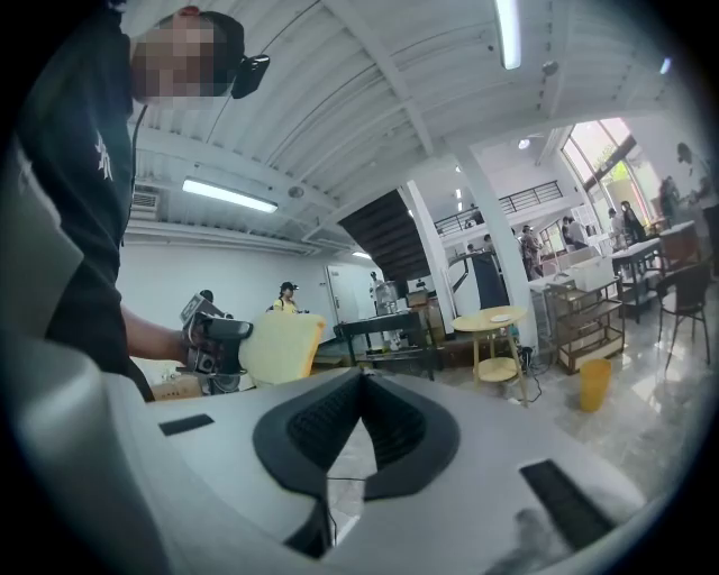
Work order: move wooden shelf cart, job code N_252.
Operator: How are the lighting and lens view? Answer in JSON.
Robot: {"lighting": "ceiling tube lights plus daylight from windows", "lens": "wide fisheye view with dark corners"}
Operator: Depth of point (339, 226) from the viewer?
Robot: Somewhere near 10.9 feet.
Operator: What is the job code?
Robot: The job code is N_252.
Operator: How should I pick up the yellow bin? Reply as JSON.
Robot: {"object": "yellow bin", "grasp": "grip the rim from above", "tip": "keep it upright while lifting"}
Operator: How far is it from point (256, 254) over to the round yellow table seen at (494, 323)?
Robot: 12.5 feet
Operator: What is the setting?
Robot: It is a large indoor space with white walls, a ribbed white ceiling and a shiny floor.
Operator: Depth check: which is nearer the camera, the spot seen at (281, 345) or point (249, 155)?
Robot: It's the spot seen at (281, 345).
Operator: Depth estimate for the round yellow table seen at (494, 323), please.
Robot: Roughly 3.0 feet.
